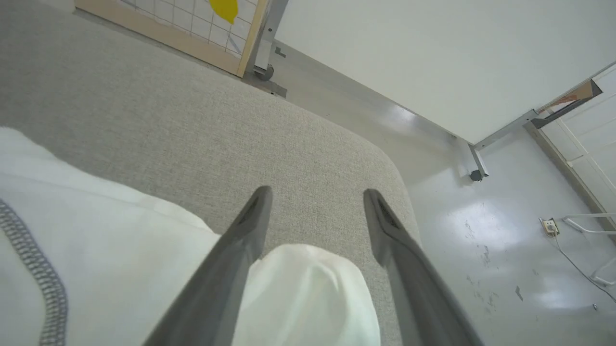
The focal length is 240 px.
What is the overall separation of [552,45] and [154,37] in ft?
4.151

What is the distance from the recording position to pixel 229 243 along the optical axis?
0.076 meters

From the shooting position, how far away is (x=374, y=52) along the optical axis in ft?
2.725

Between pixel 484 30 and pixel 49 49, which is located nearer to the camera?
pixel 49 49

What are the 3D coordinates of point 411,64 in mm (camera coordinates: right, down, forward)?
(382, -395, 856)

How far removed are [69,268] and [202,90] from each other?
16.8cm

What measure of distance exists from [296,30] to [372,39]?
25.8 centimetres

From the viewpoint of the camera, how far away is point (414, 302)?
6.3 cm

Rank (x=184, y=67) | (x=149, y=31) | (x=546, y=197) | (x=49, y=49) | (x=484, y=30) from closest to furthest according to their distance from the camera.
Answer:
(x=49, y=49)
(x=184, y=67)
(x=149, y=31)
(x=484, y=30)
(x=546, y=197)

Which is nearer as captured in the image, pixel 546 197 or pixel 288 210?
pixel 288 210

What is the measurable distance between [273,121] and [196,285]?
20.6cm

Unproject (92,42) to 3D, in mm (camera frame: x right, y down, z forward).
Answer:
(-183, -112, 192)

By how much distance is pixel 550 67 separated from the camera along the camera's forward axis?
80.7cm

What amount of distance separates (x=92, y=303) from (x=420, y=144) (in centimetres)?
118.5

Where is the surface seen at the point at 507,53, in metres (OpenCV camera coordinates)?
(0.694, -0.413, 0.787)

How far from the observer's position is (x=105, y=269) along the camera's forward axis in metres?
0.122

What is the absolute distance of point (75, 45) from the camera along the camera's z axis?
0.593 ft

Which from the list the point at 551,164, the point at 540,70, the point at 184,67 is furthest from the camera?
the point at 551,164

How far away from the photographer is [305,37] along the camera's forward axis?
805 millimetres

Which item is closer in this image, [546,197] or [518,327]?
[518,327]

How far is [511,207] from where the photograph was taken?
1.181m

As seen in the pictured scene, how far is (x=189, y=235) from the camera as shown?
145mm

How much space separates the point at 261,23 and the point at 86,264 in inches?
26.46
